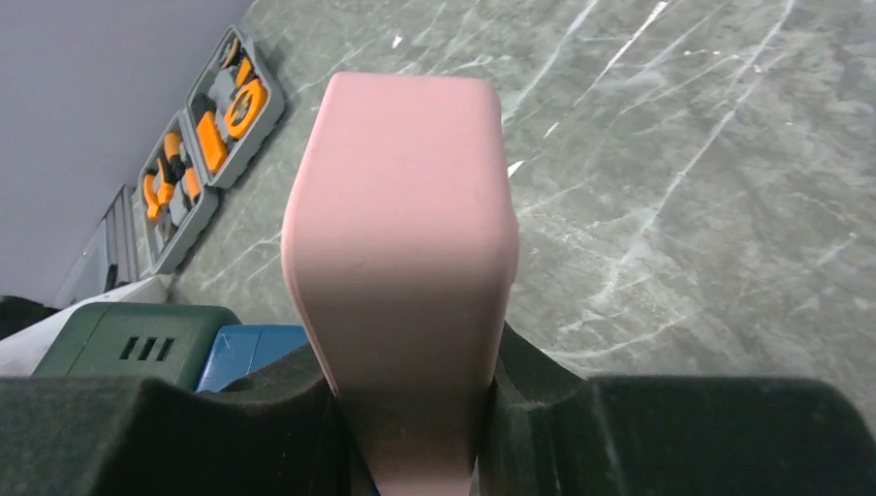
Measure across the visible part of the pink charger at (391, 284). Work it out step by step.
True size ≈ 2.9 cm
Edge pixels: (287, 280), (508, 290)
Apparent size = √((508 − 287)² + (290 − 280)²) = 221 px
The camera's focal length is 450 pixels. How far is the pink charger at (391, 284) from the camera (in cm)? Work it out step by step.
Depth = focal length × true size / apparent size = 450 × 2.9 / 221 = 5.9 cm
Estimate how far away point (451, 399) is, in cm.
7.9
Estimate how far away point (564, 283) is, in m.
0.228
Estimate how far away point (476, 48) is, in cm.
31.0
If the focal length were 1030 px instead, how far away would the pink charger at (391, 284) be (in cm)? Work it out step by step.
Depth = focal length × true size / apparent size = 1030 × 2.9 / 221 = 13.5 cm
